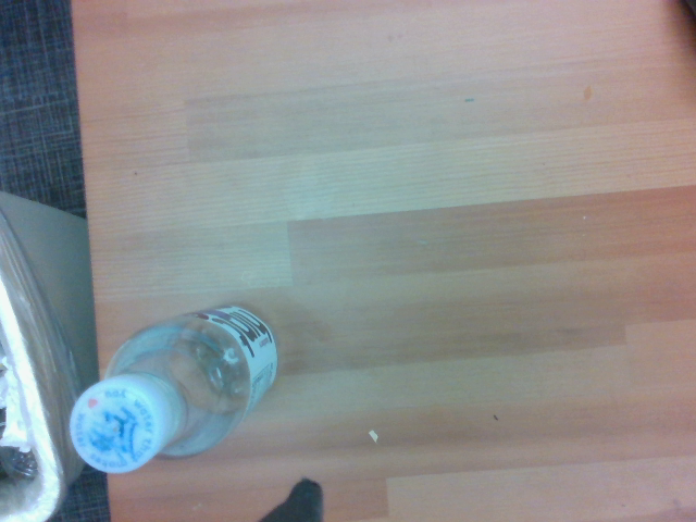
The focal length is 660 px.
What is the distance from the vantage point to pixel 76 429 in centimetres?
24.3

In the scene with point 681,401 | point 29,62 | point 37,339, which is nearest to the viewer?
point 681,401

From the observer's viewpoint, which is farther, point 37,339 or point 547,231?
point 37,339

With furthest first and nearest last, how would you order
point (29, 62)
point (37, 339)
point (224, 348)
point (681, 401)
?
1. point (29, 62)
2. point (37, 339)
3. point (681, 401)
4. point (224, 348)

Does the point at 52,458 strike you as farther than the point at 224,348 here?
Yes

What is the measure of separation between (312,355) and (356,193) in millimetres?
112

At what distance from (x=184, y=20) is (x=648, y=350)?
0.378m

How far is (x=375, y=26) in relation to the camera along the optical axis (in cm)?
44.6

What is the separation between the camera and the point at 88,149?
446mm

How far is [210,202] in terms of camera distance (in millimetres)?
443

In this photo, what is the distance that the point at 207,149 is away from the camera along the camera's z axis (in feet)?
1.459

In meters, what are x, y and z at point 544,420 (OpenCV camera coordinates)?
(0.127, 0.108, 0.432)

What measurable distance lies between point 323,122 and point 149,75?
0.122m

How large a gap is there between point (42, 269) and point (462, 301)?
15.58 inches

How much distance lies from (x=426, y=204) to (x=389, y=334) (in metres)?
0.090

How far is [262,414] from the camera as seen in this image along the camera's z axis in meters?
0.436

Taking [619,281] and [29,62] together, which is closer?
[619,281]

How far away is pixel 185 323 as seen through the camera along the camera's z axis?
1.037ft

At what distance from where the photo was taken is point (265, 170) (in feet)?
1.455

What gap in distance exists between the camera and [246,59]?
44.7 centimetres

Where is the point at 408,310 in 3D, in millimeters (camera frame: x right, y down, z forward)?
(39, 37, 437)

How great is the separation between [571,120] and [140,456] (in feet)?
1.116

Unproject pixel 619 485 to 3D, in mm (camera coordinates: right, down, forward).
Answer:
(174, 149, 429)
